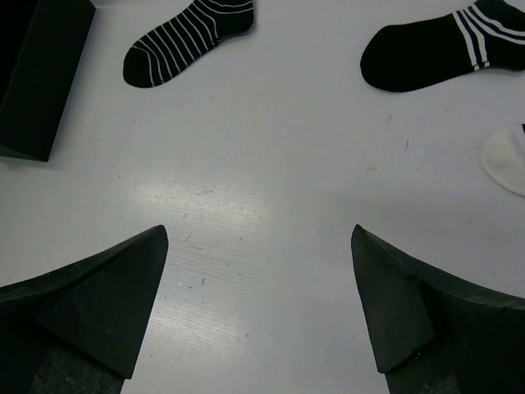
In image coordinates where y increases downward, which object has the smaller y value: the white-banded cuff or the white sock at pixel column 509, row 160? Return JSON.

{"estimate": "the white-banded cuff"}

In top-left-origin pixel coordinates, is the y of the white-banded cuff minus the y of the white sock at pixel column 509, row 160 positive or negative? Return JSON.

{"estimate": "negative"}

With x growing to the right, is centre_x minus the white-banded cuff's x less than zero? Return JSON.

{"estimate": "yes"}

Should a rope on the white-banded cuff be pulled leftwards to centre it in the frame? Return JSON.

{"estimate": "yes"}

